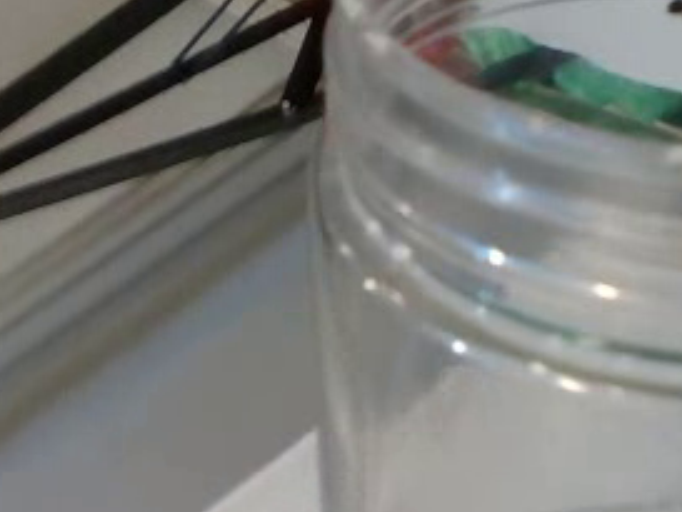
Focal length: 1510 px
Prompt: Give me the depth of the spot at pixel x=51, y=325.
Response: ~44.4 in

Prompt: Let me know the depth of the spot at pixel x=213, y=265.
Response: ~45.5 in

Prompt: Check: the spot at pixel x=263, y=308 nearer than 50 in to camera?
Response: yes

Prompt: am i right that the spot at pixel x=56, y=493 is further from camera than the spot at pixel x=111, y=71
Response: no

